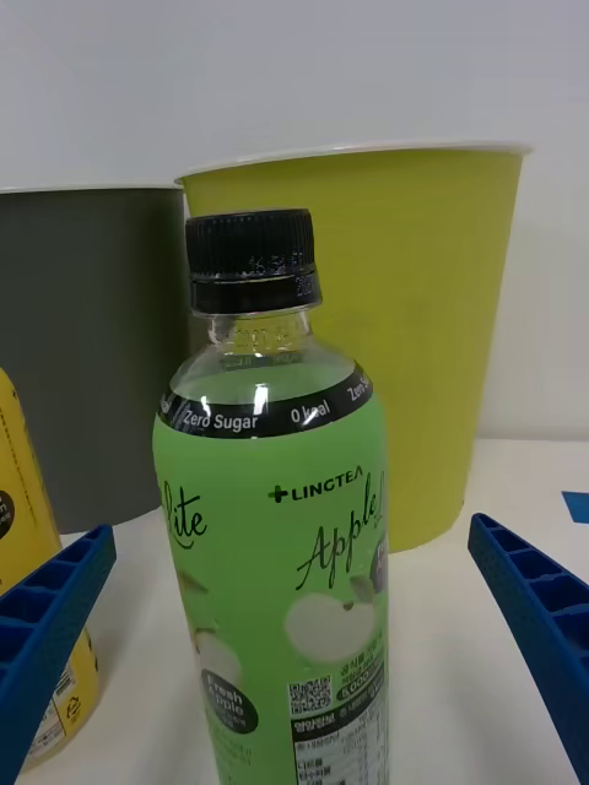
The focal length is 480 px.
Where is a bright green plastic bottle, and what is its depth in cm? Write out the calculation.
Location: (273, 577)
Edge pixels: (161, 497), (386, 496)
Apparent size = √((386 - 161)² + (497 - 496)²) = 225 px
Physical size ≈ 5.7 cm
Depth = focal length · physical size / apparent size = 480 · 5.7 / 225 = 12.2 cm
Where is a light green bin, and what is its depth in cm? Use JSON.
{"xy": [416, 319], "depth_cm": 23.8}
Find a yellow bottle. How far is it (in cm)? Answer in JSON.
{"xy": [19, 540], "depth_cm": 17.3}
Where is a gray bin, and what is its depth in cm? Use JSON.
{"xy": [86, 355], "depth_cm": 30.1}
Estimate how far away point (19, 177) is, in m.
0.416
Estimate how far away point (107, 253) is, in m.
0.286
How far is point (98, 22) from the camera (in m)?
0.357
